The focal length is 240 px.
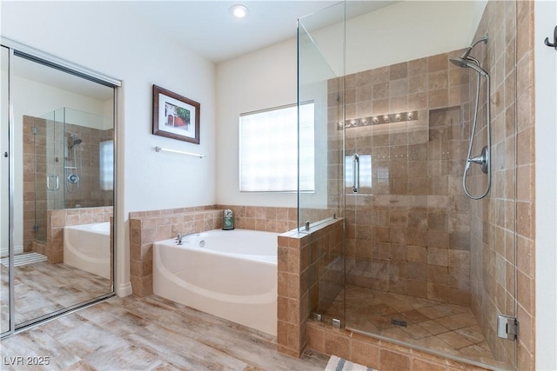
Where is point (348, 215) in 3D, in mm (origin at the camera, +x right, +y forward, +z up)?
(690, 2379, -291)

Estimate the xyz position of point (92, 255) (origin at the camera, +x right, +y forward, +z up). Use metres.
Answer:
(-1.70, 2.22, -0.64)

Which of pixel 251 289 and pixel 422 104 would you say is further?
pixel 422 104

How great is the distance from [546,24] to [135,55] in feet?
9.44

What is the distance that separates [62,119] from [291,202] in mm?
2197

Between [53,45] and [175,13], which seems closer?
[53,45]

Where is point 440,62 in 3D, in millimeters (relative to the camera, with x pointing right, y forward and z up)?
(1397, 2080, 1064)

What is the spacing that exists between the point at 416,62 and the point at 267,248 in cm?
228

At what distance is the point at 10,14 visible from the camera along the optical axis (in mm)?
1597

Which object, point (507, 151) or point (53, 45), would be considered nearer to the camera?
point (507, 151)

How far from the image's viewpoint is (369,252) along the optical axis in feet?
7.67

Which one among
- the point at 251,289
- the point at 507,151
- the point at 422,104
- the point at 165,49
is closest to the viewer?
the point at 507,151

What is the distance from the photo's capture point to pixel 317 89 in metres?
2.15

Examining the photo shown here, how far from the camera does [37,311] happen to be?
70.7 inches

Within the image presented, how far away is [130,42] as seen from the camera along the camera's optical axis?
7.54 feet

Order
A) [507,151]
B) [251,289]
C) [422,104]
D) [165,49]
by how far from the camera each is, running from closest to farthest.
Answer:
[507,151] → [251,289] → [422,104] → [165,49]

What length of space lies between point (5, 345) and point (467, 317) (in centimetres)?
309

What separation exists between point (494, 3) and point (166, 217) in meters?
2.97

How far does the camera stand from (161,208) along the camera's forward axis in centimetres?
257

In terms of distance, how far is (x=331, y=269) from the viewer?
192 cm

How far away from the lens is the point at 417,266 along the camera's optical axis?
7.13 feet

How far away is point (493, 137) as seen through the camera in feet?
4.80

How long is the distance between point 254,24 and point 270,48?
0.41 metres
